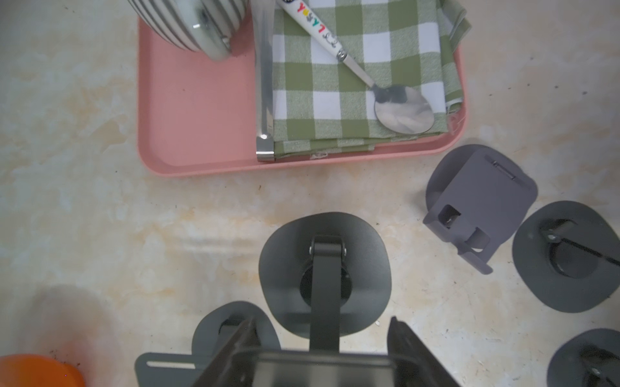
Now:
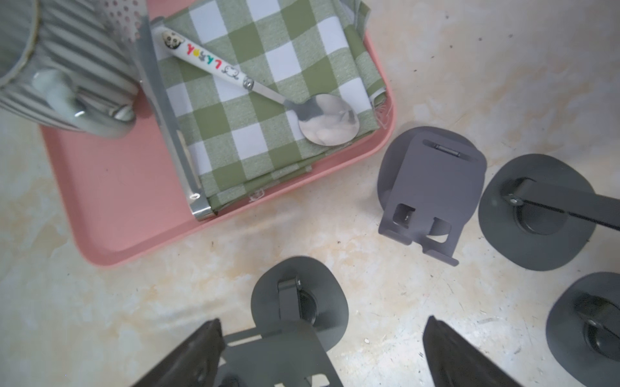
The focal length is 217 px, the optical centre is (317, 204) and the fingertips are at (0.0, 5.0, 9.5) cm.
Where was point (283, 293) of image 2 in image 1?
[321, 257]
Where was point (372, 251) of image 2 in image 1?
[406, 241]
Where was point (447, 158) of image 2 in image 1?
[502, 178]
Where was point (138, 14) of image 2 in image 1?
out of view
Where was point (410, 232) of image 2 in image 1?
[450, 233]
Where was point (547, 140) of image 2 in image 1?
[594, 195]
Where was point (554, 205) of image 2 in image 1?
[593, 248]
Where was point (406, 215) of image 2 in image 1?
[449, 218]
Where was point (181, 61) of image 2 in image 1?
[288, 16]
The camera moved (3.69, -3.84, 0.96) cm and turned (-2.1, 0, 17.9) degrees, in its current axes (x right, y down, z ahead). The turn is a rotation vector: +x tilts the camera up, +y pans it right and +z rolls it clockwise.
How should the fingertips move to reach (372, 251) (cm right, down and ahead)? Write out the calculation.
In image 1: (406, 241)
Lens distortion: small
Without the rotation = (406, 241) rotated by (2.1, 0, -17.9) degrees = (412, 204)
Shift in y = 204 - 251 = -47 px
Pixels from centre = 204 - 204 = 0 px
Depth = (focal length * move down - pixels from centre * move ahead) / shift = (217 * (-3.84) - 0 * 0.96) / (-47) = (-833.28 - 0) / (-47) = -833.28 / (-47) = 17.7 cm
Right of the camera ~ 4.5 cm
Down from the camera ~ 3.5 cm
From the fingertips = (right, down, depth) - fingertips = (4.5, 3.5, 17.7) - (0.0, 5.0, 9.5) = (4.5, -1.5, 8.2) cm
Between the fingers? no
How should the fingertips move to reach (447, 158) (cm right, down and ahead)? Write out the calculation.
In image 1: (502, 178)
Lens distortion: small
Without the rotation = (502, 178) rotated by (2.1, 0, -17.9) degrees = (485, 114)
Shift in y = 114 - 158 = -44 px
Pixels from centre = 114 - 204 = -90 px
Depth = (focal length * move down - pixels from centre * move ahead) / shift = (217 * (-3.84) - (-90) * 0.96) / (-44) = (-833.28 - (-86.4)) / (-44) = -746.88 / (-44) = 17.0 cm
Right of the camera ~ 10.2 cm
Down from the camera ~ -3.4 cm
From the fingertips = (right, down, depth) - fingertips = (10.2, -3.4, 17.0) - (0.0, 5.0, 9.5) = (10.2, -8.4, 7.5) cm
Between the fingers? no
